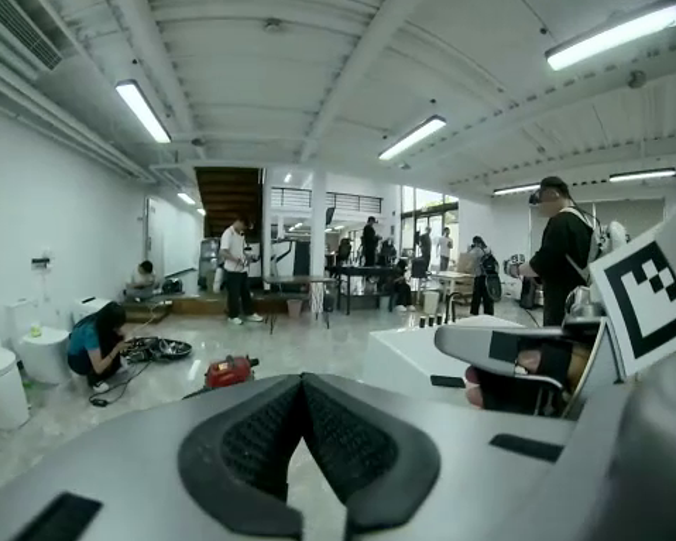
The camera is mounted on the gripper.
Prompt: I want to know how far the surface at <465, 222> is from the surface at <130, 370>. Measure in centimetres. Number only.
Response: 651.7

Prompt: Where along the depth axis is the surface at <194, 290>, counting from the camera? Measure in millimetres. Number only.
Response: 3202

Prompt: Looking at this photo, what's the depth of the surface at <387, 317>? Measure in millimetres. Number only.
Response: 3588

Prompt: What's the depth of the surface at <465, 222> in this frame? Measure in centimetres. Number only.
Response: 497.3

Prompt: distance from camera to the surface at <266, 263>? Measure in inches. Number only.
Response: 144.6

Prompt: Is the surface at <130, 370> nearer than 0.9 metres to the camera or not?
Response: Nope.

